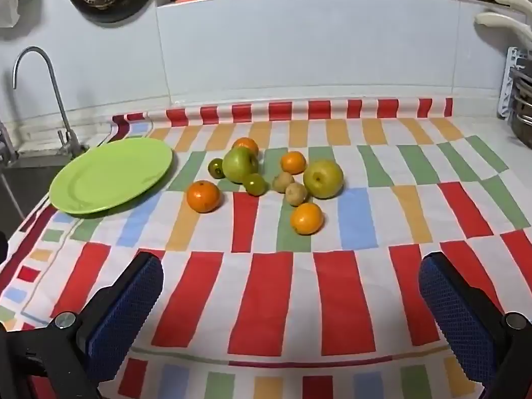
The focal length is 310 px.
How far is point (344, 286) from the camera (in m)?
0.27
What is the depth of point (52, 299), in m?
0.24
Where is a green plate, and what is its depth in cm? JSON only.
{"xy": [110, 175], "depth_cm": 45.3}
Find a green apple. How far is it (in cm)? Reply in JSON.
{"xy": [324, 177], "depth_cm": 37.0}
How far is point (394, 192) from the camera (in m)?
0.39
